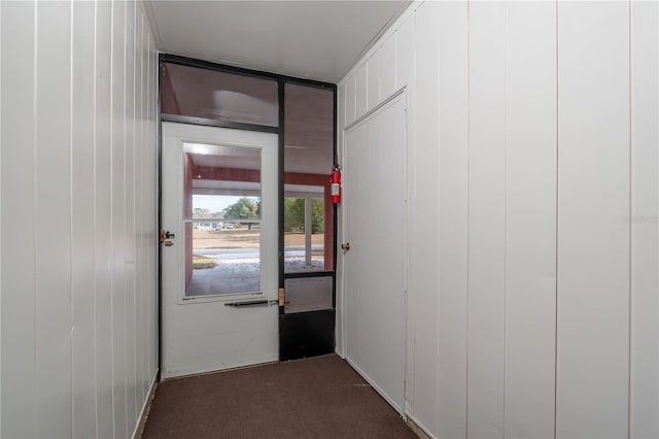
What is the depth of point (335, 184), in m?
2.871
